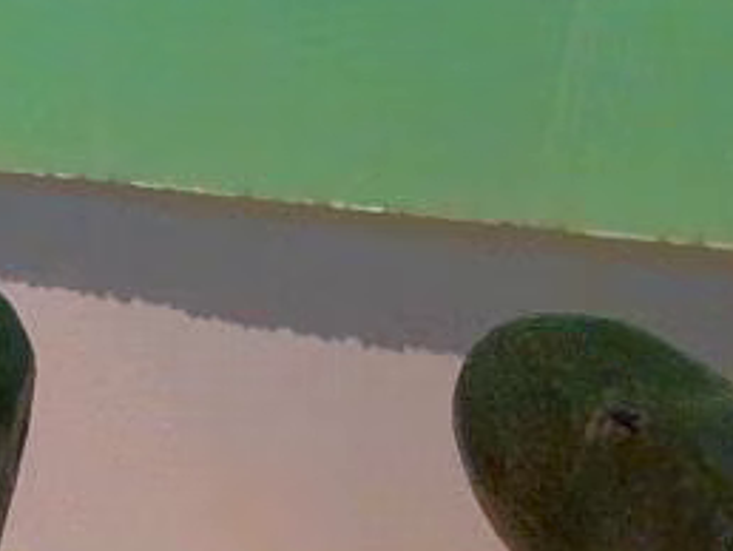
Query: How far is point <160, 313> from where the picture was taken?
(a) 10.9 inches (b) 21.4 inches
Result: a
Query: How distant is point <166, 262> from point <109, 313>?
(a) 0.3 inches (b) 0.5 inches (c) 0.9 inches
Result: c
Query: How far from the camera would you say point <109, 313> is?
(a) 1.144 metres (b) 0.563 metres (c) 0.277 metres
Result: c
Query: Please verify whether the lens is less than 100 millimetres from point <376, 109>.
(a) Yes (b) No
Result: b
